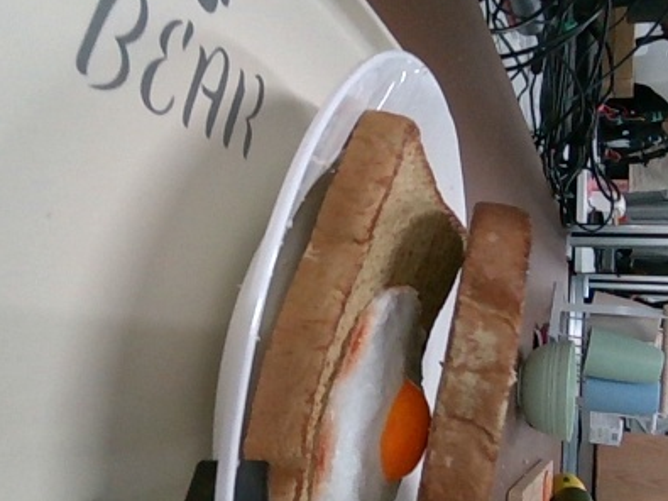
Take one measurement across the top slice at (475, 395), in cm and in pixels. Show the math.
True size ≈ 1.9 cm
Opposite edges: (438, 389), (511, 402)
Size in the image = √((511 - 438)² + (402 - 389)²) = 74 px
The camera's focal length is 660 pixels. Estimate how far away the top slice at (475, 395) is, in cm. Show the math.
Depth = focal length · true size / size in the image = 660 · 1.9 / 74 = 16.9 cm
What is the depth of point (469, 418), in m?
0.172
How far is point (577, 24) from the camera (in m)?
0.730
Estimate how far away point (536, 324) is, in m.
0.908
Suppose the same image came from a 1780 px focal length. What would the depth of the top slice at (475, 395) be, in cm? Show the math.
Depth = focal length · true size / size in the image = 1780 · 1.9 / 74 = 45.7 cm
